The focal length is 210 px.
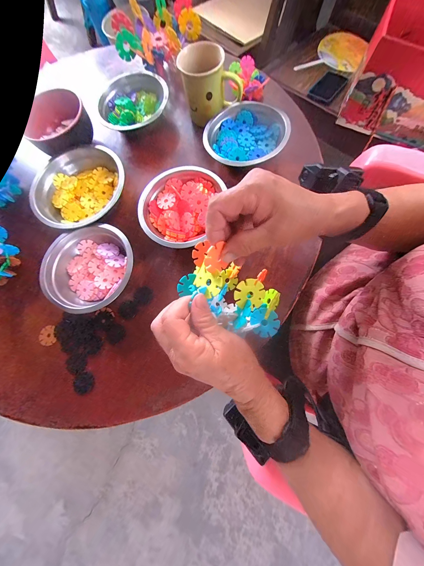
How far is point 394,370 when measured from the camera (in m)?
0.176

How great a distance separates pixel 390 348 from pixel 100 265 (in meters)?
0.401

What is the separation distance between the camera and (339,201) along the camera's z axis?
0.620 ft

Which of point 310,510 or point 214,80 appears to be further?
point 214,80

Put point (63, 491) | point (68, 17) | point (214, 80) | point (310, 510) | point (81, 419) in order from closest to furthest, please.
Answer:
point (310, 510) → point (81, 419) → point (214, 80) → point (63, 491) → point (68, 17)

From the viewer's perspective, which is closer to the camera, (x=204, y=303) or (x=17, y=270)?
(x=204, y=303)

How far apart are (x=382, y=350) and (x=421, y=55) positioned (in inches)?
26.30

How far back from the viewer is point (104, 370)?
32.8cm

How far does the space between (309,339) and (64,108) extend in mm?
609

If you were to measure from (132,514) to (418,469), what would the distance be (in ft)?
3.235

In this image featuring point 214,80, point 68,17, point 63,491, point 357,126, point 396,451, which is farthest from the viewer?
point 68,17

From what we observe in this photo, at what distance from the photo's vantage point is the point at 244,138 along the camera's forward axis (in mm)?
386

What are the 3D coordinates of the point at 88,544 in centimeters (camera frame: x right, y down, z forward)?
(-41.4, 87.9, 68.8)

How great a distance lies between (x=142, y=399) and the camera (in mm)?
309

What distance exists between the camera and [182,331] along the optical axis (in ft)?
0.600

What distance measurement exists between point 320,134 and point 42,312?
0.887 m

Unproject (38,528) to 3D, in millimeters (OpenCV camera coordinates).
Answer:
(-588, 835, 702)

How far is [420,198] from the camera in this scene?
0.734 feet

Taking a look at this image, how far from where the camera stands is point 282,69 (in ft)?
2.381

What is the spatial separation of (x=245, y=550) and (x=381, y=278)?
3.201 ft

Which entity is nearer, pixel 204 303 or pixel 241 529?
pixel 204 303

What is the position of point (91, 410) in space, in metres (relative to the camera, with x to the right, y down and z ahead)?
(-0.178, 0.190, 0.310)

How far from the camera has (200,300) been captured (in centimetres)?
20.0
